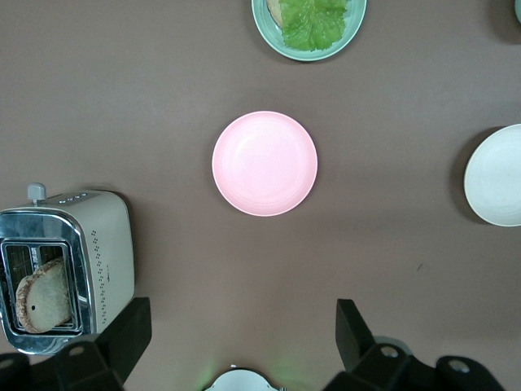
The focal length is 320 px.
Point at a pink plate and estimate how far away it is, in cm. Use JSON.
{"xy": [264, 163], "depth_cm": 60.9}
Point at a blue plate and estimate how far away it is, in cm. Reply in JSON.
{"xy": [270, 32], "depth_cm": 56.3}
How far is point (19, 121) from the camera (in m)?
0.601
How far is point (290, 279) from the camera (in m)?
0.658
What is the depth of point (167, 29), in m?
0.572
